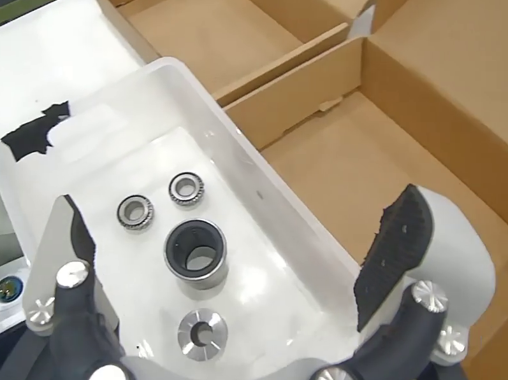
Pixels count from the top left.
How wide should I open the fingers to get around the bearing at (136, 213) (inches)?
1.5 inches
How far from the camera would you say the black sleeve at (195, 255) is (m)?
0.298 metres
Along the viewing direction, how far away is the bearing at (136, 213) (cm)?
32.9 centimetres
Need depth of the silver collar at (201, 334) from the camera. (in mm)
243 millimetres
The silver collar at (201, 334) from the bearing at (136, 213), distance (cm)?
14.8 centimetres
